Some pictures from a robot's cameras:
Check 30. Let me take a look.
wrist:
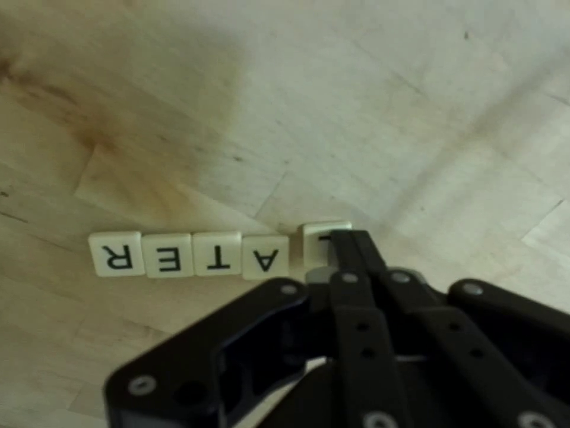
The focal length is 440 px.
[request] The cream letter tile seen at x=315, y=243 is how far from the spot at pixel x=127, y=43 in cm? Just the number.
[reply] 10
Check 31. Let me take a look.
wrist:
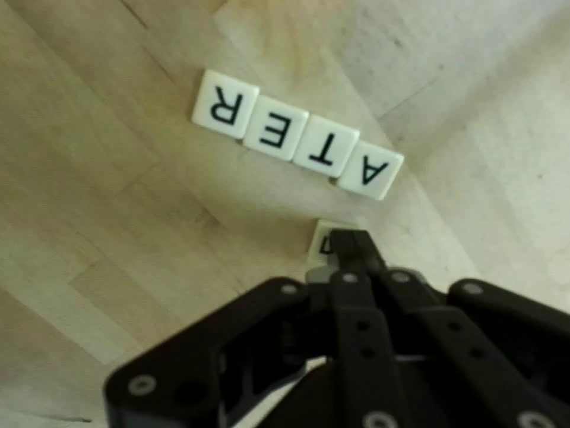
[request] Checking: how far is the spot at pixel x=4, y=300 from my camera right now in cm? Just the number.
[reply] 19
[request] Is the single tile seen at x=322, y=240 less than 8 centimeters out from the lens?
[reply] No
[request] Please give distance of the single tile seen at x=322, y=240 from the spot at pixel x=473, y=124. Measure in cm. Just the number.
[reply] 7
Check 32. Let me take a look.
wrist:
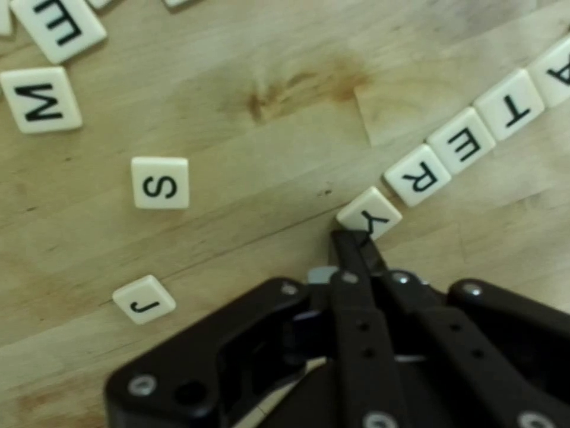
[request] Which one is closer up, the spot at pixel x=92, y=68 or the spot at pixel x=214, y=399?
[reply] spot at pixel x=214, y=399
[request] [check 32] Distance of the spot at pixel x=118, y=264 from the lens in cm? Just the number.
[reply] 17
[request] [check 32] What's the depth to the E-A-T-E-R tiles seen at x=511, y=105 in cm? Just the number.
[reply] 15
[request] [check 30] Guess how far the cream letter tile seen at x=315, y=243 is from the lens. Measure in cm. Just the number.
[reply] 17
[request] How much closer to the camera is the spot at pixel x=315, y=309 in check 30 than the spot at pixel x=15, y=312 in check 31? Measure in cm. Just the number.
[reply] 7
